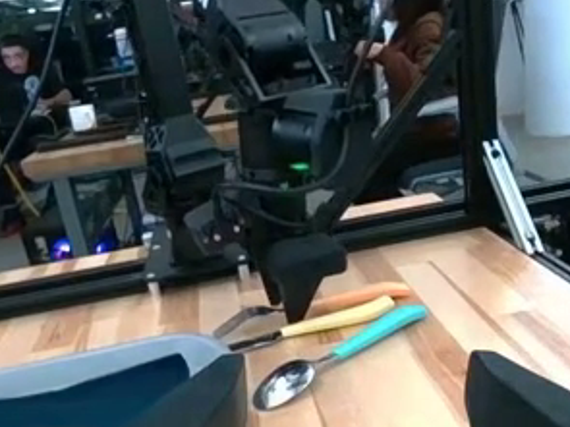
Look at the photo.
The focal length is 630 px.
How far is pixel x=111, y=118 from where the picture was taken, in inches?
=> 95.0 in
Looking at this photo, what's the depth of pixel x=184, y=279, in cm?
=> 75.5 cm
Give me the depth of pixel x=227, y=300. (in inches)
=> 27.3 in
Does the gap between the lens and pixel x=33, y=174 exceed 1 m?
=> Yes
